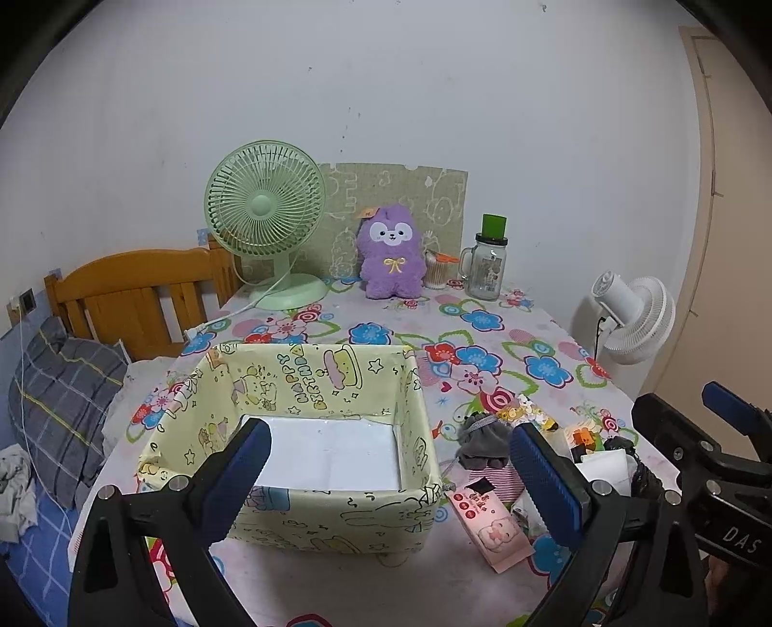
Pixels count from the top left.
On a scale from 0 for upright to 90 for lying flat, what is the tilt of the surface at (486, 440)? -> 76°
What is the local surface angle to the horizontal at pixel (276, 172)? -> 82°
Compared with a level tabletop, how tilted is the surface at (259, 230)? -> 73°
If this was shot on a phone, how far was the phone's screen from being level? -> 65°
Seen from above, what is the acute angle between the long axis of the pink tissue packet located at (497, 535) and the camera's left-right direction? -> 67°
